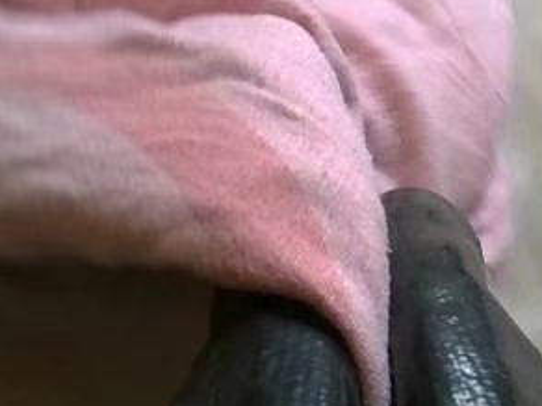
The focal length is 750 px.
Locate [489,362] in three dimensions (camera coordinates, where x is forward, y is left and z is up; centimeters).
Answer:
(5.9, -1.7, -1.3)

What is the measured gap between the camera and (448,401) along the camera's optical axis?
0.185 ft

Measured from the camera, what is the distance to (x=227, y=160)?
2.75 inches

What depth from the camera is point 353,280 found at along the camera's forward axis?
0.202 ft

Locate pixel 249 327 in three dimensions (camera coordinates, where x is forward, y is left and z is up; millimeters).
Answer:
(59, 2, -10)

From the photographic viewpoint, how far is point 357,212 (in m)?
0.066

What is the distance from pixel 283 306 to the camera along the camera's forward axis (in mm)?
60

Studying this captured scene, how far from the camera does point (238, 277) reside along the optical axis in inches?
2.45

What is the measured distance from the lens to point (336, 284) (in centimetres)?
6.1

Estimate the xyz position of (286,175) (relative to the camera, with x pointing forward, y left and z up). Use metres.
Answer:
(0.067, -0.001, 0.003)

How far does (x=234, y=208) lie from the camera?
6.6 centimetres

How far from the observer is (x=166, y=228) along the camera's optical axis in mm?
69
